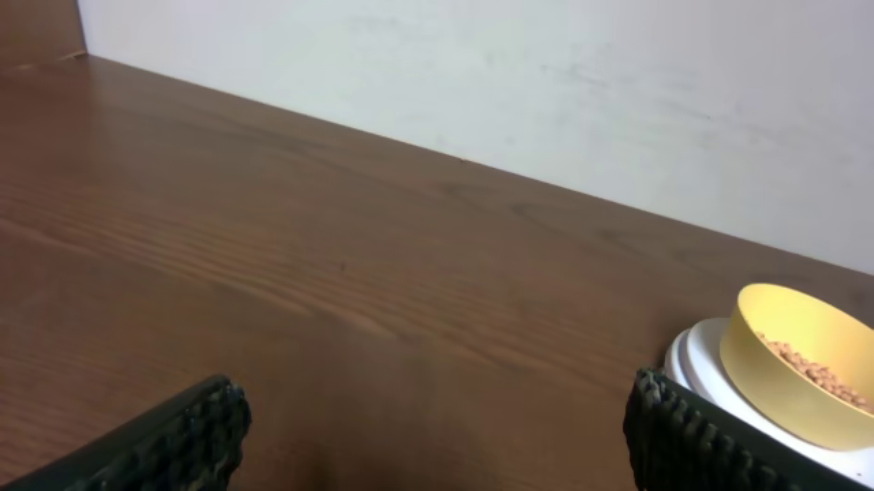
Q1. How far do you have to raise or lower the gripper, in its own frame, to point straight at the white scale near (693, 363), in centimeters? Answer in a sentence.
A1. The gripper's vertical error to the white scale near (693, 363), expressed in its own frame, is 14.3 cm down.

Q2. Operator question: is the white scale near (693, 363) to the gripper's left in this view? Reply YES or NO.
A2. NO

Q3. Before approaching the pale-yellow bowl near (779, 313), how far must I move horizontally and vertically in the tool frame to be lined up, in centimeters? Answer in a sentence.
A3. Aligning the claw with the pale-yellow bowl near (779, 313) in the gripper's frame takes 26.1 cm to the right and 12.2 cm down.

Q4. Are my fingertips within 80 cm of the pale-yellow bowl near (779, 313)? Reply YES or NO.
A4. YES

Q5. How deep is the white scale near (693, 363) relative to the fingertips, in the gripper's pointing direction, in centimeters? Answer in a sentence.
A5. Moving straight along its axis, the tool tip reaches the level of the white scale near (693, 363) after 17.7 cm.

